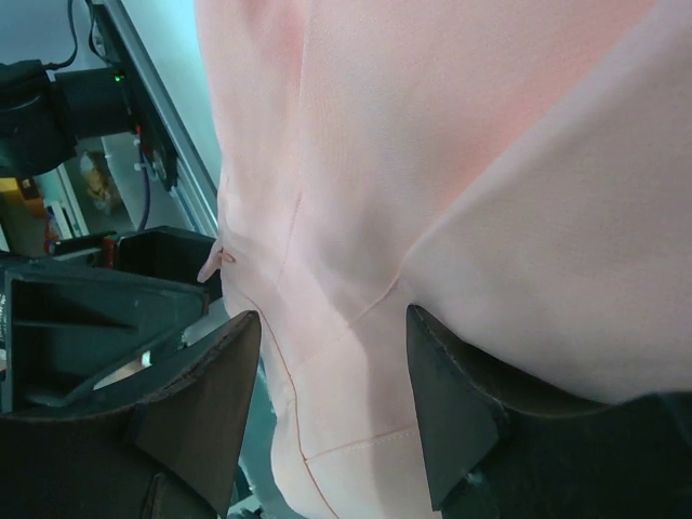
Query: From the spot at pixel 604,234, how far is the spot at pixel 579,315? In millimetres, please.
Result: 19 millimetres
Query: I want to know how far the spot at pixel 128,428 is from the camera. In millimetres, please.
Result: 61 millimetres
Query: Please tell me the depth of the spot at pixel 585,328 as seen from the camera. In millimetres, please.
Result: 89 millimetres
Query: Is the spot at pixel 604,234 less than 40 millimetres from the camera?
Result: no
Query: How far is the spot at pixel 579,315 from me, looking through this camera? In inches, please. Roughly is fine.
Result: 4 inches
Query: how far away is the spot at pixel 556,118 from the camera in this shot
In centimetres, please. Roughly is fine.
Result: 8 centimetres
